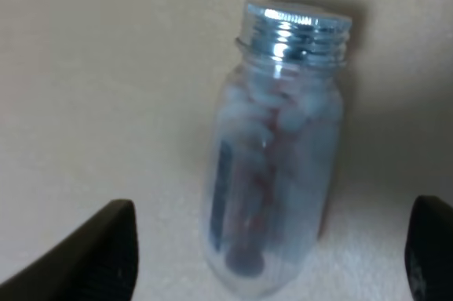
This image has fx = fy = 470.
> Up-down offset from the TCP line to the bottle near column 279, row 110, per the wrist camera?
up 28 millimetres
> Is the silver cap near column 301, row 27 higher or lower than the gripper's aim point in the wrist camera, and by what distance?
up 51 millimetres
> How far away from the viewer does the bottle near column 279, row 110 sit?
roughly 125 millimetres
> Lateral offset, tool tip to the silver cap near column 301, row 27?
right 8 millimetres
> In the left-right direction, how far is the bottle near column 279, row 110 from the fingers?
right 3 millimetres
